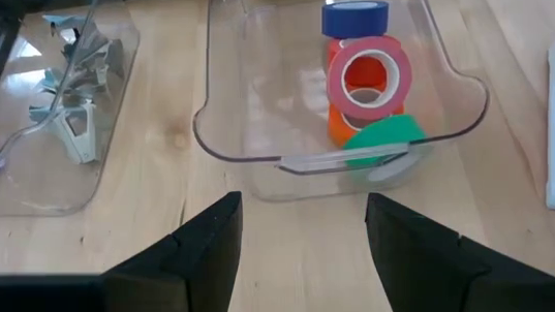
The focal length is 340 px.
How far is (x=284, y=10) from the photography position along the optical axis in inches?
14.76

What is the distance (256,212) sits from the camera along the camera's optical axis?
27.9cm

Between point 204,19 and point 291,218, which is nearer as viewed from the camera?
point 291,218

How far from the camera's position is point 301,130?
307 mm

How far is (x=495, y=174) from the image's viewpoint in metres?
0.27

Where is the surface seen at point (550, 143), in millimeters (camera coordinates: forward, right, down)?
(269, 220, -10)

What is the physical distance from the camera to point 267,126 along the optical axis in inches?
12.33

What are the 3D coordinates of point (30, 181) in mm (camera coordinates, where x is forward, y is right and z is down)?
(298, -222, 23)

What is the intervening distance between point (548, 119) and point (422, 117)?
101 mm

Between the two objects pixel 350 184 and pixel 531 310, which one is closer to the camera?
pixel 531 310

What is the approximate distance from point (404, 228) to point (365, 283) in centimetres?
18.6

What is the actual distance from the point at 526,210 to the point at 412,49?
0.578 ft

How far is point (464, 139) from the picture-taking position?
0.940ft

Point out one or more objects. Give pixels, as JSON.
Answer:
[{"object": "clear tray", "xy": [246, 146]}]

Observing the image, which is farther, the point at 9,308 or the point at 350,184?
the point at 350,184

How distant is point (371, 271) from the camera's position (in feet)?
0.82

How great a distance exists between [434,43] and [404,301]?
318 millimetres

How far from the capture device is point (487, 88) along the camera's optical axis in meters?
0.30
